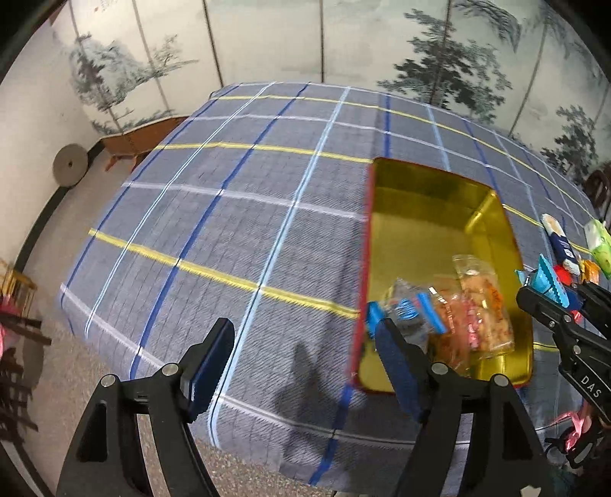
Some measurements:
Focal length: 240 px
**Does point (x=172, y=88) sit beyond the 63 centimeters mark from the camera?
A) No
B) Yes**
B

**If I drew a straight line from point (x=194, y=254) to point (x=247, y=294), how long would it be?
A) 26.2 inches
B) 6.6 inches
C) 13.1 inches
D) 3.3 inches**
D

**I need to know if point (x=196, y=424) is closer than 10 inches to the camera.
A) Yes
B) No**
A

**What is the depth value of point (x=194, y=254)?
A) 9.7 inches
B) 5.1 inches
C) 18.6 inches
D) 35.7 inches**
A

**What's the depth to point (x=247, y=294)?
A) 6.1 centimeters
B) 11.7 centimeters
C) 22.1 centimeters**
C

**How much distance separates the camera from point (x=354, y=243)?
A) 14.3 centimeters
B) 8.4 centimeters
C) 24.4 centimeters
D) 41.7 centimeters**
C

